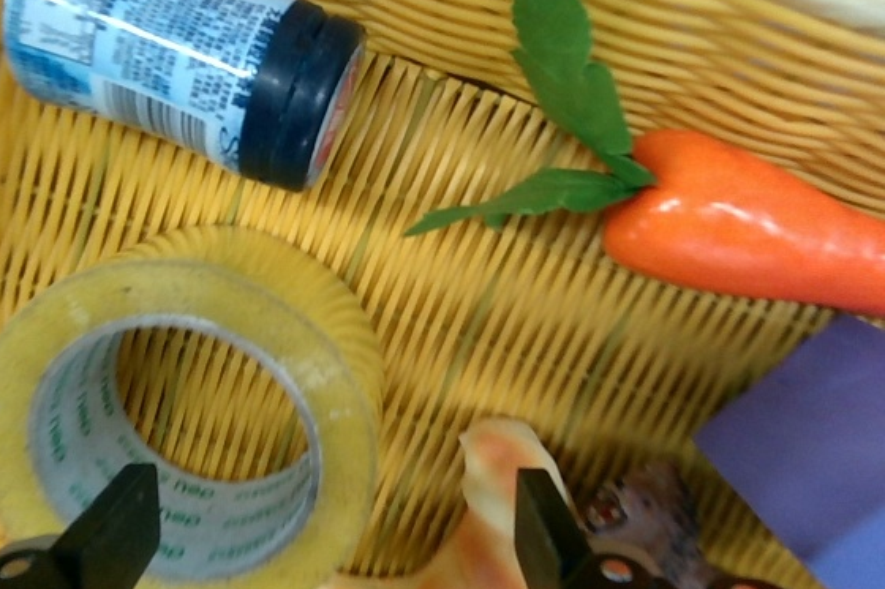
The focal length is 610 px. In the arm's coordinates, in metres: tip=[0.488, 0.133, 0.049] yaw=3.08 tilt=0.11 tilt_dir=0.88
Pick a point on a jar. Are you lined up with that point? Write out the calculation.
Jar: pixel (173, 46)
Going straight down, the gripper lands at: (343, 482)
Offset right in the picture ≈ -0.036 m
Offset up in the picture ≈ 0.112 m
Picture right, in the arm's axes = (cos(yaw), sin(yaw)) = (cos(3.08), sin(3.08)) = (-0.998, 0.062)
Picture up, in the arm's axes = (-sin(yaw), cos(yaw)) = (-0.062, -0.998)
Move = offset right · picture right + offset up · picture up = -0.036 · (-0.998, 0.062) + 0.112 · (-0.062, -0.998) = (0.029, -0.114) m
Target = tip + move = (0.488, 0.133) + (0.029, -0.114) = (0.517, 0.019) m
Distance to move = √(0.029² + (-0.114)²) = 0.118 m
Lined up (within 0.02 m)? 0.118 ≥ 0.02, so no
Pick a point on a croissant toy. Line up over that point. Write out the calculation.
Croissant toy: pixel (497, 543)
Going straight down, the gripper lands at: (343, 482)
Offset right in the picture ≈ 0.044 m
Offset up in the picture ≈ -0.031 m
Picture right, in the arm's axes = (cos(yaw), sin(yaw)) = (cos(3.08), sin(3.08)) = (-0.998, 0.062)
Picture up, in the arm's axes = (-sin(yaw), cos(yaw)) = (-0.062, -0.998)
Move = offset right · picture right + offset up · picture up = 0.044 · (-0.998, 0.062) + (-0.031) · (-0.062, -0.998) = (-0.042, 0.034) m
Target = tip + move = (0.488, 0.133) + (-0.042, 0.034) = (0.446, 0.167) m
Distance to move = √((-0.042)² + 0.034²) = 0.054 m
Lined up before the move (within 0.02 m)? 0.054 ≥ 0.02, so no
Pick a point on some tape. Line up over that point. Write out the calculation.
Tape: pixel (173, 431)
Going straight down, the gripper lands at: (343, 482)
Offset right in the picture ≈ -0.068 m
Offset up in the picture ≈ -0.012 m, after correcting for the viewing angle (in raw pixels, the point is above the landing spot)
Picture right, in the arm's axes = (cos(yaw), sin(yaw)) = (cos(3.08), sin(3.08)) = (-0.998, 0.062)
Picture up, in the arm's axes = (-sin(yaw), cos(yaw)) = (-0.062, -0.998)
Move = offset right · picture right + offset up · picture up = -0.068 · (-0.998, 0.062) + (-0.012) · (-0.062, -0.998) = (0.069, 0.008) m
Target = tip + move = (0.488, 0.133) + (0.069, 0.008) = (0.557, 0.141) m
Distance to move = √(0.069² + 0.008²) = 0.069 m
Lined up before the move (within 0.02 m)? 0.069 ≥ 0.02, so no
